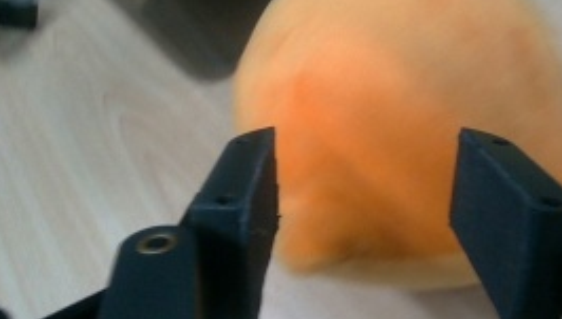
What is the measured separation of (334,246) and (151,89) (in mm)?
214

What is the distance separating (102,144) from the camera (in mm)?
301

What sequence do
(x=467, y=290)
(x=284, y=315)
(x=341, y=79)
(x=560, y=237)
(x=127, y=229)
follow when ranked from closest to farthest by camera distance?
(x=560, y=237) < (x=341, y=79) < (x=467, y=290) < (x=284, y=315) < (x=127, y=229)

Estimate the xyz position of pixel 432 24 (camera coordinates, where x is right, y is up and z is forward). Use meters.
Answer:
(0.047, 0.042, 0.137)

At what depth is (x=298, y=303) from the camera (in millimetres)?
214

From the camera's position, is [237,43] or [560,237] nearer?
[560,237]

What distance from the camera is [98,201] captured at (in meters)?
0.281

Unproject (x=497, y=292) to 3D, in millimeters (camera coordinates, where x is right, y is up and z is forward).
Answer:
(39, -24, 80)

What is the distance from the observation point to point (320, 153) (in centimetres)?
13.3

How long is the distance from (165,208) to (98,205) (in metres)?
0.046

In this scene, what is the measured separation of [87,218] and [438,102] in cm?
22.5

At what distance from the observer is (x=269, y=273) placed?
22.5 centimetres

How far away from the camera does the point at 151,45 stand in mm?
331

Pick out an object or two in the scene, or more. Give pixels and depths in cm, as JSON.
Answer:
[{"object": "plush", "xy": [402, 104], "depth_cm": 13.1}]

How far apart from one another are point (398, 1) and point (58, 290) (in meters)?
0.232

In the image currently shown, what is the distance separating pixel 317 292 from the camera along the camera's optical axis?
0.699 ft

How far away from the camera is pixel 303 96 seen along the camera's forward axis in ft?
0.465

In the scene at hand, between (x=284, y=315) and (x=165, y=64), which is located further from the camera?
(x=165, y=64)
